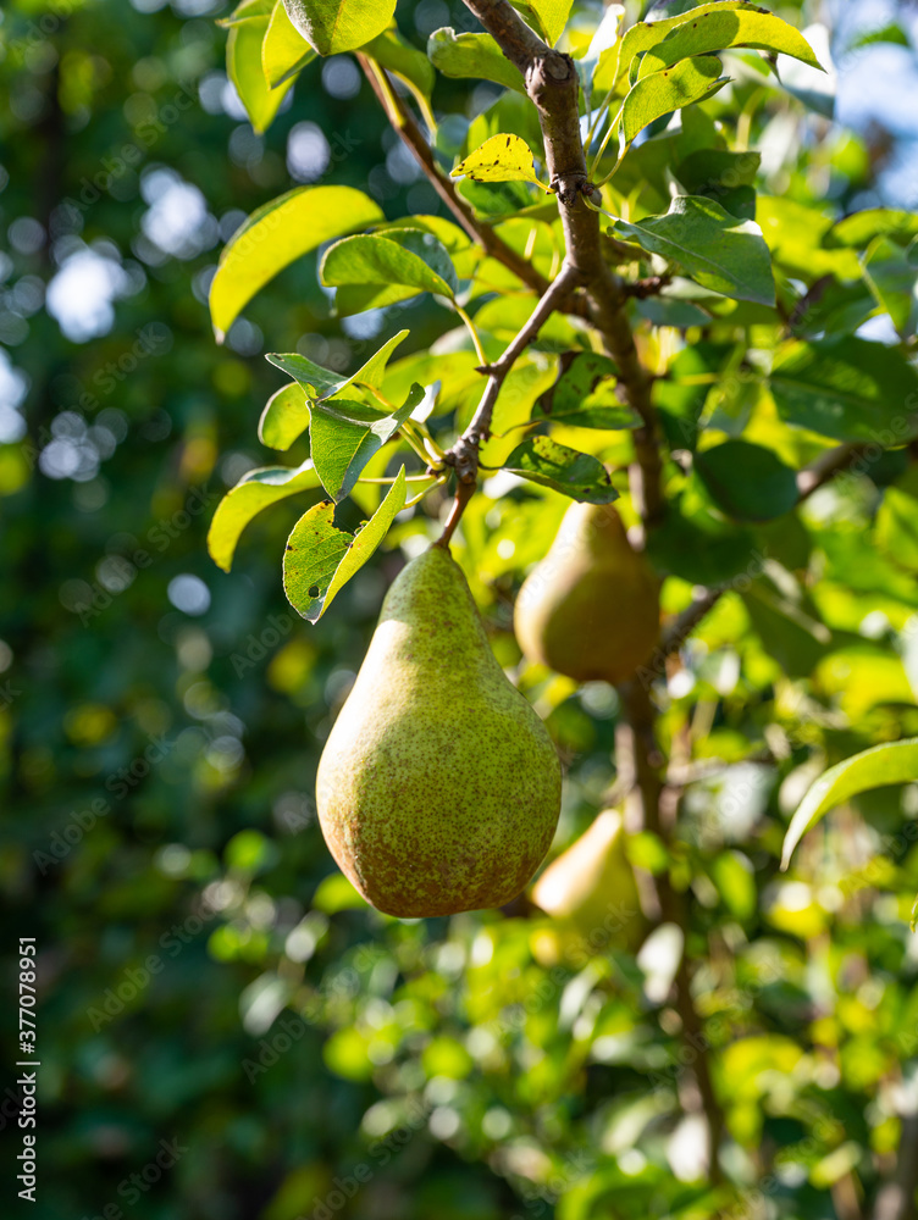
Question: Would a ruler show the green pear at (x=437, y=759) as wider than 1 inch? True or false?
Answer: True

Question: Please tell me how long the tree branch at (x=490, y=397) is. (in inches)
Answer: Approx. 3.6 inches

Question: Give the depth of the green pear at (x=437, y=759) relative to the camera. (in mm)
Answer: Approx. 448 millimetres

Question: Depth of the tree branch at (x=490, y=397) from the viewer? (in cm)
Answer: Approx. 46.1 centimetres

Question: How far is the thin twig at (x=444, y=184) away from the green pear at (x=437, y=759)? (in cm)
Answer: Approx. 22.2 centimetres

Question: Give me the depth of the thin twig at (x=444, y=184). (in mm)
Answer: Approx. 551 millimetres

